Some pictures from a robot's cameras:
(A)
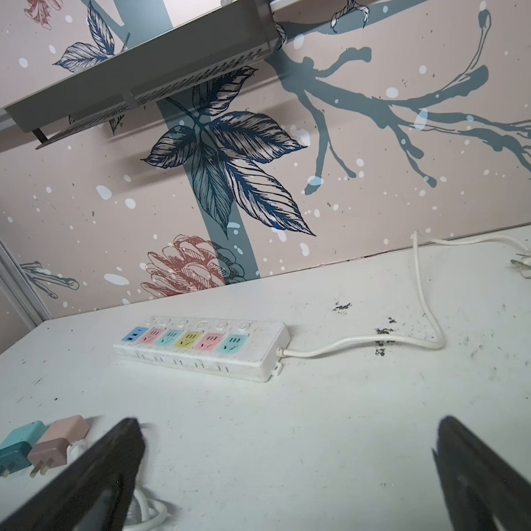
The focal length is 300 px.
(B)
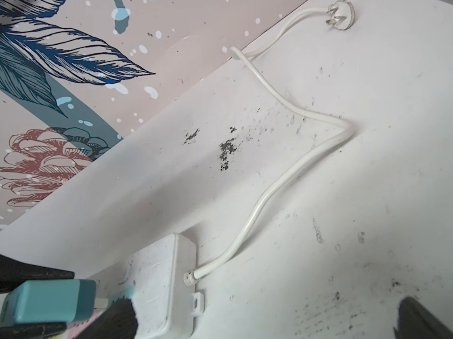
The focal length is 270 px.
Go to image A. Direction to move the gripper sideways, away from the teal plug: right.
